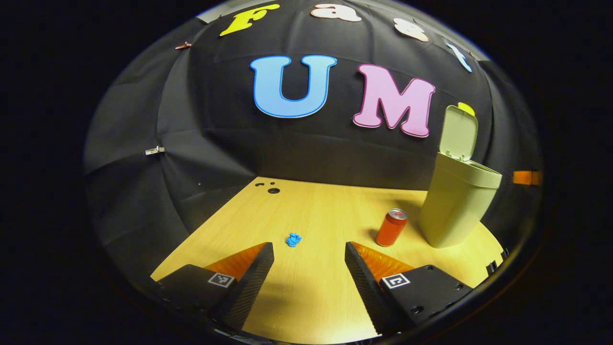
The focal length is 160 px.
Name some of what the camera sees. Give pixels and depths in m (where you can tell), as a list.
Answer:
- can [391,226]: 0.317 m
- paper [293,239]: 0.355 m
- bin [457,206]
- table [311,211]: 0.513 m

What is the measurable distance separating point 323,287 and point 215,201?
69.1 centimetres

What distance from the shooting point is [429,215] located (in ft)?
1.144

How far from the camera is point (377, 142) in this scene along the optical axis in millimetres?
559

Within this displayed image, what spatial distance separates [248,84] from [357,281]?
71.9 centimetres

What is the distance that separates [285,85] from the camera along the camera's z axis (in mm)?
488

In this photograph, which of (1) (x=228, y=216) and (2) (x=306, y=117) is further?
(2) (x=306, y=117)

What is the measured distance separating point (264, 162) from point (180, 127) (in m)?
0.461

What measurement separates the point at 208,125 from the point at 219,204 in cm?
45.3

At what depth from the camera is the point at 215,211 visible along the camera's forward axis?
680mm

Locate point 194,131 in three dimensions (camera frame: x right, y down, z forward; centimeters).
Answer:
(-53.2, -24.8, 55.3)

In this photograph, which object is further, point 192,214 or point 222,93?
point 192,214

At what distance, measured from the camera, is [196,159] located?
1.924 ft

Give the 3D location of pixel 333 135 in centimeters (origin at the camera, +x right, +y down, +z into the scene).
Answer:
(10.4, -18.4, 57.7)

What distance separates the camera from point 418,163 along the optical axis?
552 millimetres

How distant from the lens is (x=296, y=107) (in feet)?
1.730

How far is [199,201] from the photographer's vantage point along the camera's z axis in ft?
2.054

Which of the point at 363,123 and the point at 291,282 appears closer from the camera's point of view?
the point at 291,282
